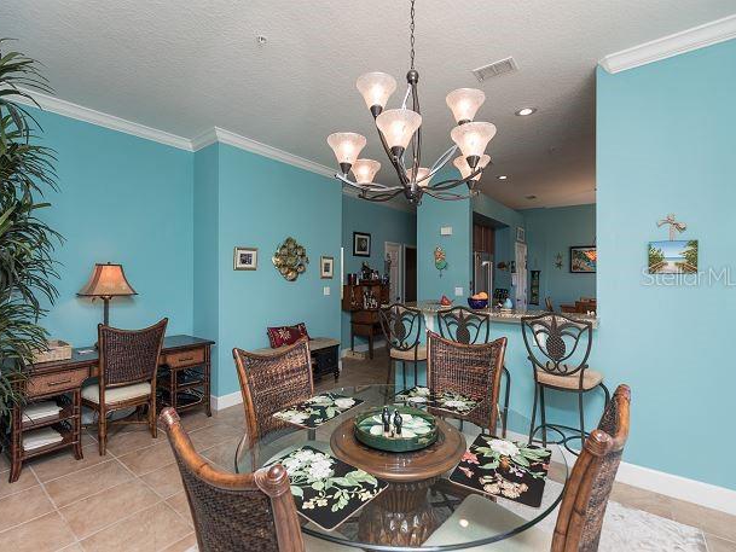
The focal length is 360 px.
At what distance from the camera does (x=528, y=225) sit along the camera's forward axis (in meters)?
8.28

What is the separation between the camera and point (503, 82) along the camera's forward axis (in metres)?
2.78

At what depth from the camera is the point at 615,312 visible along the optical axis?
2493mm

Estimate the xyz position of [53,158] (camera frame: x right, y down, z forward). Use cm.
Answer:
(-264, -99, 305)

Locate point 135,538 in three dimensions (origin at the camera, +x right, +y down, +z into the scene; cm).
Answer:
(-122, 138, 190)

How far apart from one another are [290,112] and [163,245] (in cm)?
198

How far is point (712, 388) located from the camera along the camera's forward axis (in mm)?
2186

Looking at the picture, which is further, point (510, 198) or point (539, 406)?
point (510, 198)

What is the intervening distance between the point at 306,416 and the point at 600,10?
106 inches

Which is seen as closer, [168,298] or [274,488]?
[274,488]

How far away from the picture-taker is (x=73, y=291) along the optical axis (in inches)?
128

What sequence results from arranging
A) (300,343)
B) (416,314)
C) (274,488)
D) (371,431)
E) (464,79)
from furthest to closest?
(416,314)
(464,79)
(300,343)
(371,431)
(274,488)

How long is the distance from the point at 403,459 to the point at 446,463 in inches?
6.0

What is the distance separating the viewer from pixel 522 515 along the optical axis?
109 cm

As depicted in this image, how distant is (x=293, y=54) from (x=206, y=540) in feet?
8.73

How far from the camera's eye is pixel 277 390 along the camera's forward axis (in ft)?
6.36

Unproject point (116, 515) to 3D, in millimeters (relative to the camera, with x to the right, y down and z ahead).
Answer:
(-1446, 1377, 2082)

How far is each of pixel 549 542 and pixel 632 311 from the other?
5.94 feet

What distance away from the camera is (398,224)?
741 centimetres

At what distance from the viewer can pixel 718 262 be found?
2159 mm

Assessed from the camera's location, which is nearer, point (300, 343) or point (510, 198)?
point (300, 343)

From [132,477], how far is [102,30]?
2906 millimetres

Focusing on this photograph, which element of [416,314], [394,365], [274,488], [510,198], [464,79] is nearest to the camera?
[274,488]
